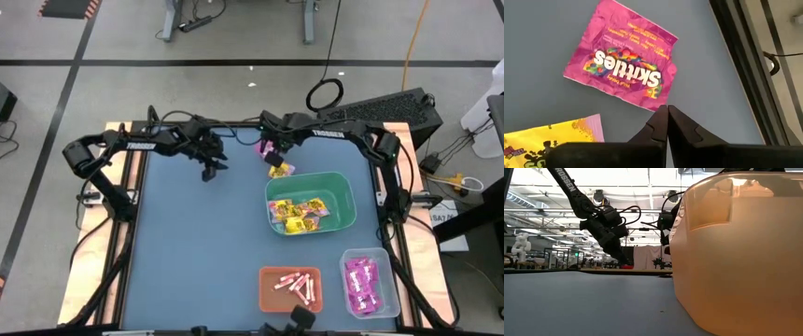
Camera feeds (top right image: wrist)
required lateral move for the magenta packet located at (623,72) = left
the yellow packet located at (548,140) left or right of hand = left
forward gap from fingertips along the approach axis to the magenta packet located at (623,72) = 26 mm
